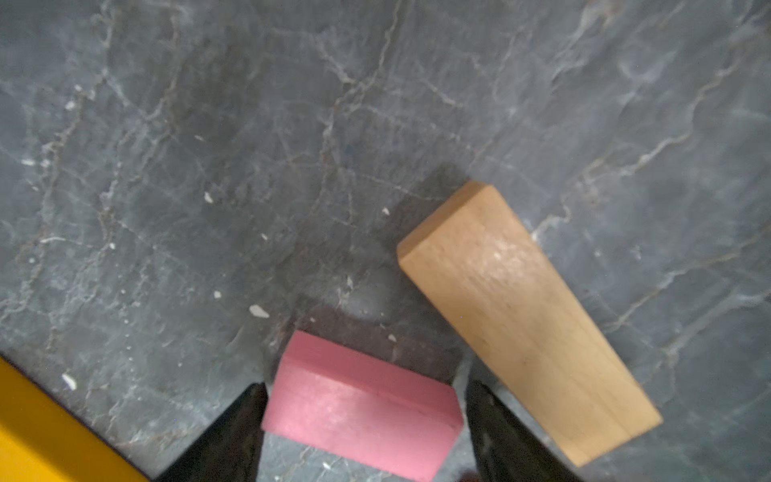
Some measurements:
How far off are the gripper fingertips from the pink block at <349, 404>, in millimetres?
Approx. 14 mm
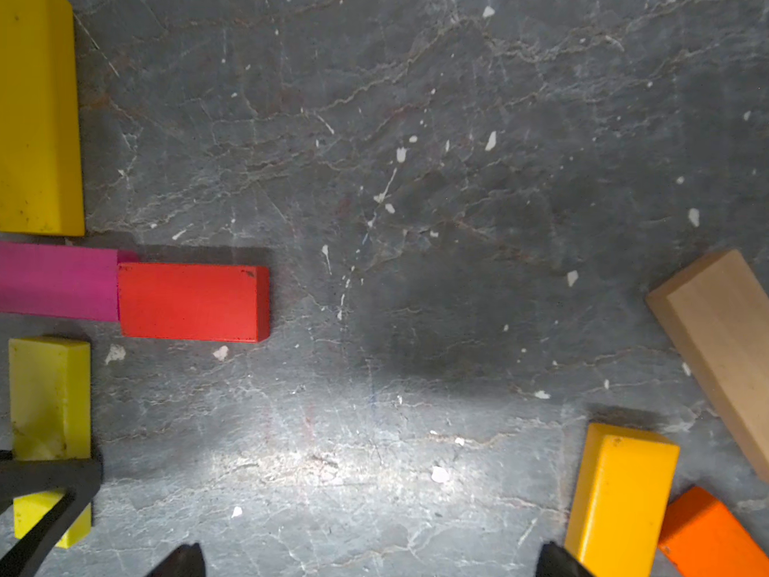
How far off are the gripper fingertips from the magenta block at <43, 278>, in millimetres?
Approx. 176 mm
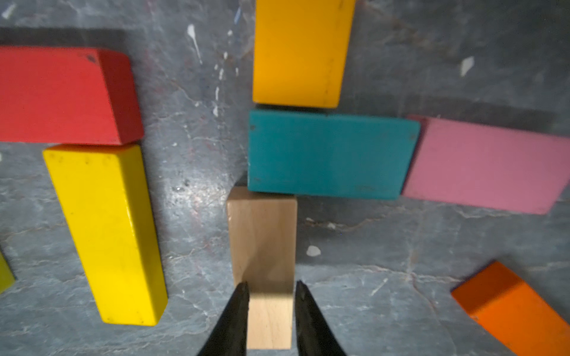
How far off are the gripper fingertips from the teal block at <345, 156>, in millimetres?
Approx. 67 mm
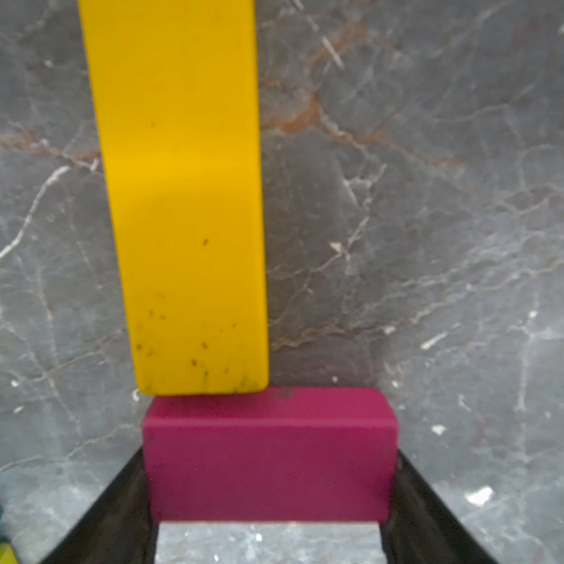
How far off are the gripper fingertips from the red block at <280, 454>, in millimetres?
Approx. 21 mm
